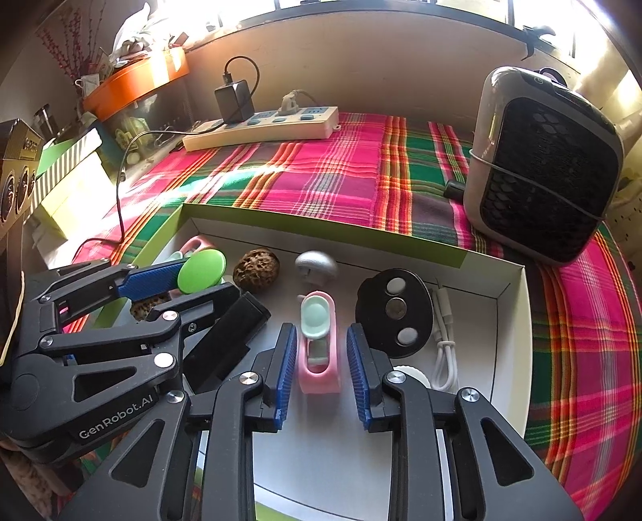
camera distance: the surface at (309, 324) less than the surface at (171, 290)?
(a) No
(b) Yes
b
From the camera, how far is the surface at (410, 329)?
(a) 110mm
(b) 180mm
a
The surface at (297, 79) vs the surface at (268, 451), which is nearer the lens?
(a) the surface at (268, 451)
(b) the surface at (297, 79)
a
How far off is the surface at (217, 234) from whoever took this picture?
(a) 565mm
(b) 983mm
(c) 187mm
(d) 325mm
c
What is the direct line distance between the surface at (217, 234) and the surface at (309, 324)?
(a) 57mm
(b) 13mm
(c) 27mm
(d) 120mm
d
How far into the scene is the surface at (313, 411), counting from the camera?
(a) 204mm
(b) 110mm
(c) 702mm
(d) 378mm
b
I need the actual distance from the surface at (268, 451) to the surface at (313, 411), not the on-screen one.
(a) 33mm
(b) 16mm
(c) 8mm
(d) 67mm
a
